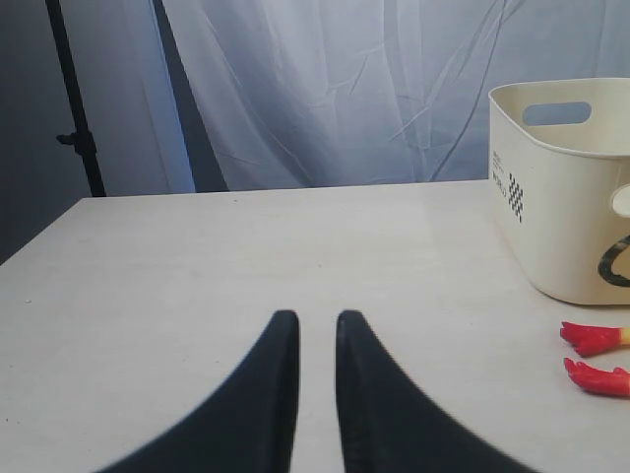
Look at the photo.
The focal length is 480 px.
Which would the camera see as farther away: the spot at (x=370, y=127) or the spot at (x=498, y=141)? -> The spot at (x=370, y=127).
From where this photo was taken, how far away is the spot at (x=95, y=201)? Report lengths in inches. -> Roughly 28.6 in.
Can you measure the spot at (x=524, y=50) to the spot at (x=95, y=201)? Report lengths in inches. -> Roughly 26.1 in.
